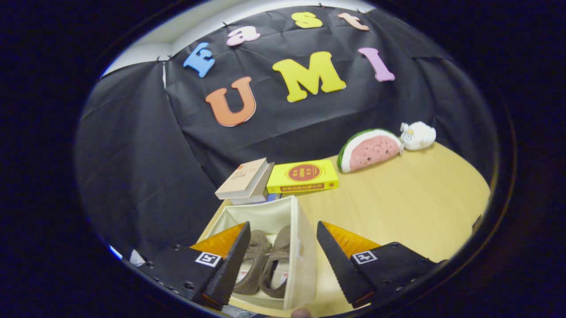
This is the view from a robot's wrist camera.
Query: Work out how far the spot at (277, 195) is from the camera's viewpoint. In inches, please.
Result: around 21.5 in
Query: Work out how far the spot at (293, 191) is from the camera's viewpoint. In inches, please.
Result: around 20.9 in
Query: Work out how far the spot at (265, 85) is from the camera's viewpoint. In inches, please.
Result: around 28.0 in
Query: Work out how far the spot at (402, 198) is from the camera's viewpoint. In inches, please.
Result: around 12.5 in
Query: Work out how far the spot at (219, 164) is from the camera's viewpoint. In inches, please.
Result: around 37.2 in
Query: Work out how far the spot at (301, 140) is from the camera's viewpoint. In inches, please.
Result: around 32.8 in
